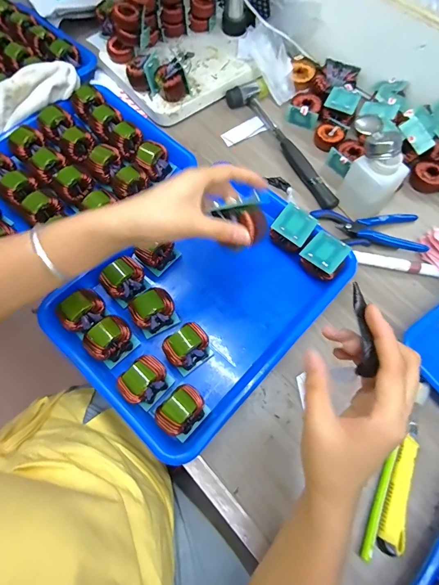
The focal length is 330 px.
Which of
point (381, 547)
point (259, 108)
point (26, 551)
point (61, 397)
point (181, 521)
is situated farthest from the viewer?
point (259, 108)

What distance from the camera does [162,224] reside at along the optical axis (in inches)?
11.08

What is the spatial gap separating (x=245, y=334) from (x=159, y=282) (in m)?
0.128

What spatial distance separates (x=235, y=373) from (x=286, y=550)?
0.167 m

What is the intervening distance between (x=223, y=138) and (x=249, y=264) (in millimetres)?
228

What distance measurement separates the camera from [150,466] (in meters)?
0.429

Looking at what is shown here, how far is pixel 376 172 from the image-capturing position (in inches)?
15.81

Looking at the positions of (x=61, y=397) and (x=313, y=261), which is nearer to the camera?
(x=313, y=261)

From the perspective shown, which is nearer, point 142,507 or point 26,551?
point 26,551

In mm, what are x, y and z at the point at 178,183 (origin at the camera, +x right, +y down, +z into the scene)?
(-36, -95, 285)

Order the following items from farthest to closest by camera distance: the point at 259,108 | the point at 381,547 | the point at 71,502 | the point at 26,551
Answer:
the point at 259,108
the point at 381,547
the point at 71,502
the point at 26,551

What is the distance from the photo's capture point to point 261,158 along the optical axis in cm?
52.5

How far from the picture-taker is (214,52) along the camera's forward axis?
1.879ft

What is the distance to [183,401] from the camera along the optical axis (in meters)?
0.321

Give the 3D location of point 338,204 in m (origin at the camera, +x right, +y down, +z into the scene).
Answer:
(0.170, -0.126, 0.470)

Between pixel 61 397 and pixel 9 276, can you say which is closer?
pixel 9 276

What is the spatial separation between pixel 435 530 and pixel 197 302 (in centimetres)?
34.4

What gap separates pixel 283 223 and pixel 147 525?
0.370 meters

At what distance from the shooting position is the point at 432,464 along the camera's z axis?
14.13 inches

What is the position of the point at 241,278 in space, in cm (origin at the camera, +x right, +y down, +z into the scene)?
(3.0, -1.9, 44.1)

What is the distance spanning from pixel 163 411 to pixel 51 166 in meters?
0.359

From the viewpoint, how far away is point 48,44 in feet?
1.804

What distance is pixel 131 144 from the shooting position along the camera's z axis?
0.478 meters
